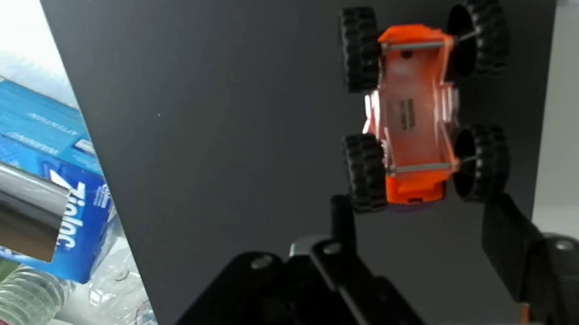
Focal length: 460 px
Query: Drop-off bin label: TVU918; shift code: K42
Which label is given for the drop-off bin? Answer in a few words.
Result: Bin label TVU918
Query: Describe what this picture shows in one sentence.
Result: A toy vehicle with an orange body and chunky black wheels is near a black gripper over a dark flat surface, with a Ziploc box and clear plastic items off to the left.
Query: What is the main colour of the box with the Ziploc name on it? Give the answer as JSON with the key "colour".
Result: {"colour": "blue"}
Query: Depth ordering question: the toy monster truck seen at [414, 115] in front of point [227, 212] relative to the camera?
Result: yes
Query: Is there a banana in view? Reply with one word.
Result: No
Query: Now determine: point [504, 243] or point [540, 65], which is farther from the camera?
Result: point [540, 65]
